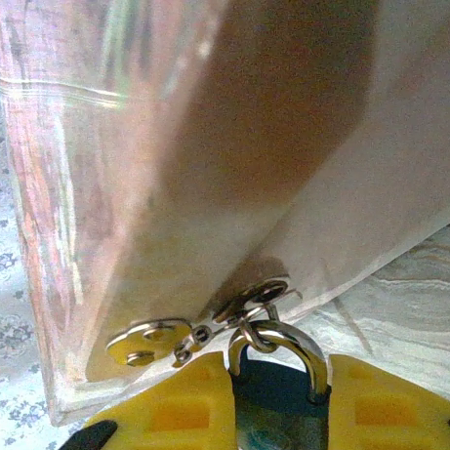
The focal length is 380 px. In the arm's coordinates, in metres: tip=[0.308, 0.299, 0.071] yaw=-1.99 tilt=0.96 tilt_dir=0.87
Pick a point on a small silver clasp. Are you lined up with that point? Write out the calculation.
Small silver clasp: at (248, 310)
Going straight down, the gripper lands at: (411, 320)
Offset right in the picture ≈ -0.007 m
Offset up in the picture ≈ 0.018 m
Picture right, in the arm's axes = (cos(yaw), sin(yaw)) = (cos(-1.99), sin(-1.99)) = (-0.407, -0.913)
Picture up, in the arm's axes = (-sin(yaw), cos(yaw)) = (0.913, -0.407)
Move = offset right * picture right + offset up * picture up = -0.007 * (-0.407, -0.913) + 0.018 * (0.913, -0.407) = (0.019, -0.001) m
Goal = tip + move = (0.308, 0.299) + (0.019, -0.001) = (0.327, 0.298) m
Distance to move = sqrt(0.019^2 + (-0.001)^2) = 0.019 m
Lined up (within 0.02 m)? 0.019 < 0.02, so yes
